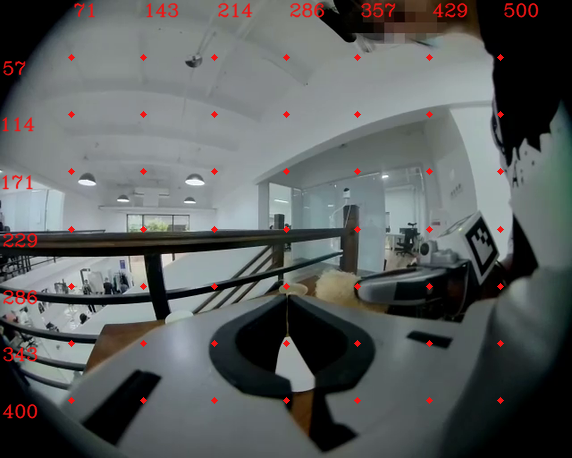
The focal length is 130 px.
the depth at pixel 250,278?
Close to 2.1 feet.
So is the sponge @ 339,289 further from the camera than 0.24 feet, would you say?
Yes.
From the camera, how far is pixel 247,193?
Estimated at 11.9 feet.
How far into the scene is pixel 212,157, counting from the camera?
I'd estimate 12.3 feet.
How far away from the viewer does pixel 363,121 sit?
Roughly 3.8 feet.
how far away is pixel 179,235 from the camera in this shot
That's 1.4 feet.
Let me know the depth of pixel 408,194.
About 7.7 feet from the camera.
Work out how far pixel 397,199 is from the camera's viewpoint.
8.4 feet.
